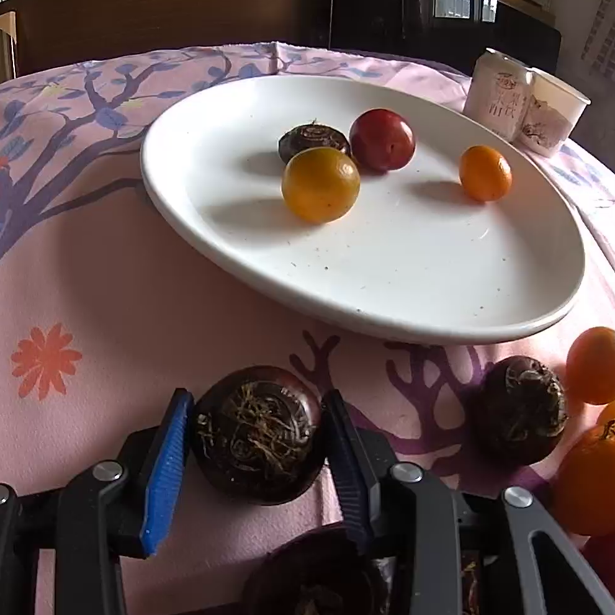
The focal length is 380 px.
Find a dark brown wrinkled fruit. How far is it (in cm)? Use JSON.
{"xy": [255, 448], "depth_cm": 9.9}
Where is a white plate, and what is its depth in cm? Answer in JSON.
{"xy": [421, 264], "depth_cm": 17.0}
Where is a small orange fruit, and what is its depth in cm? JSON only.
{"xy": [321, 182], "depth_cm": 16.0}
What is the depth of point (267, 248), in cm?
16.8
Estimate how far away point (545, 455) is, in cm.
10.4
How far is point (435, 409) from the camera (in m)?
0.130
